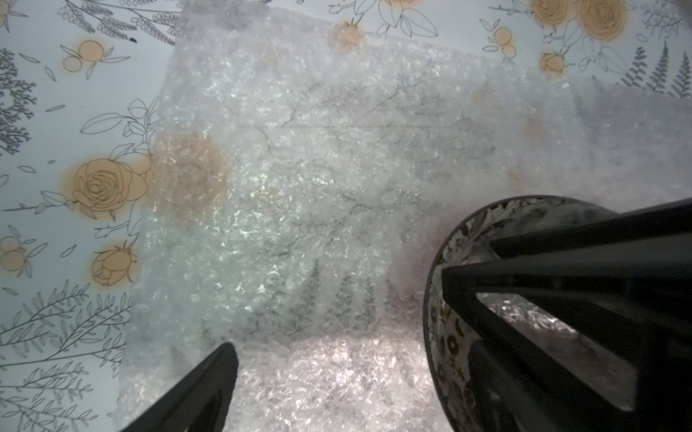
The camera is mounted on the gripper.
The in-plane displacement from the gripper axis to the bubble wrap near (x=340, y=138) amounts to 0.2 in left and 2.4 in up.
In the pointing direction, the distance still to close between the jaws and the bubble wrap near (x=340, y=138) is 3.3 in.
